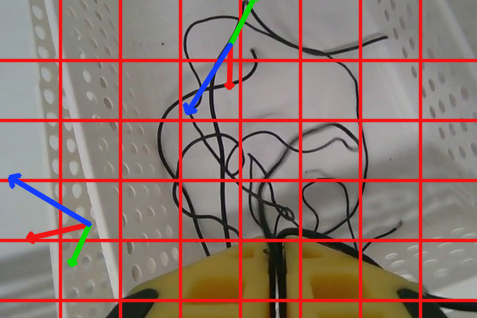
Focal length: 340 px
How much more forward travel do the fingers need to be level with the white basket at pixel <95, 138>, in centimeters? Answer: 10.1 cm.
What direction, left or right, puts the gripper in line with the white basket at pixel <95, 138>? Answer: Left.
